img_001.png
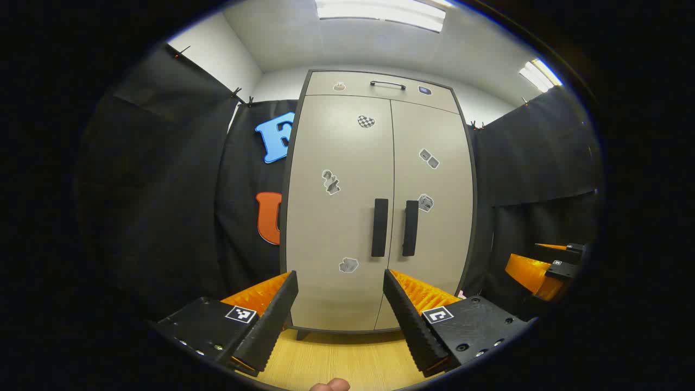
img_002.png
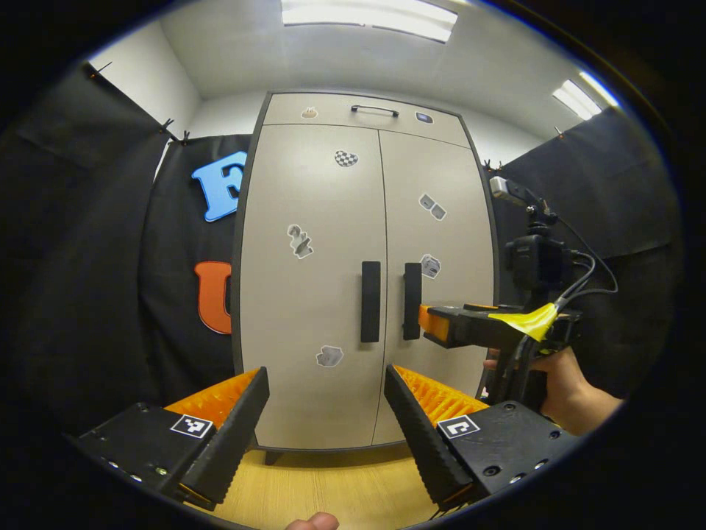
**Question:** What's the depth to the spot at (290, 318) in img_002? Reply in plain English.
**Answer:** About 35.4 centimetres.

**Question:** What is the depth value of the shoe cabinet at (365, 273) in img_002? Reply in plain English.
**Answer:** 35.0 centimetres, roughly.

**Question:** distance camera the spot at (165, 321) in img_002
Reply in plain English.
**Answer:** I'd estimate 62.7 centimetres.

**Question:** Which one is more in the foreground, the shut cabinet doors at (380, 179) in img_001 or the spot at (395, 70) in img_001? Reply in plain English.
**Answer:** The shut cabinet doors at (380, 179) in img_001.

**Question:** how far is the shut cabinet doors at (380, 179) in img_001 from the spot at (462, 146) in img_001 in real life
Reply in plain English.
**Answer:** Roughly 29.0 centimetres in a straight line.

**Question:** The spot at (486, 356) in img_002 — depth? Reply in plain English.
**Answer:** Roughly 41.5 centimetres.

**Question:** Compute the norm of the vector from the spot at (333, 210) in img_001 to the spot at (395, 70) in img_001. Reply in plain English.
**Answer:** That's roughly 206.7 centimetres.

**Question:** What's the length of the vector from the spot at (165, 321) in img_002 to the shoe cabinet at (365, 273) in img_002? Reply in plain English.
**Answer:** 77.2 centimetres

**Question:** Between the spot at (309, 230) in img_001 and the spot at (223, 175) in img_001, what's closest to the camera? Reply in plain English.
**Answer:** Going with the spot at (309, 230) in img_001.

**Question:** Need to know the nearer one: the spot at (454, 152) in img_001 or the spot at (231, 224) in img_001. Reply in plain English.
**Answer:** The spot at (454, 152) in img_001, it seems.

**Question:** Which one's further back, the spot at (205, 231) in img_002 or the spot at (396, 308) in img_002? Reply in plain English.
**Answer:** My answer is the spot at (205, 231) in img_002.

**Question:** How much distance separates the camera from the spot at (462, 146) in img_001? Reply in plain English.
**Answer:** The spot at (462, 146) in img_001 sits about 40.5 centimetres away.

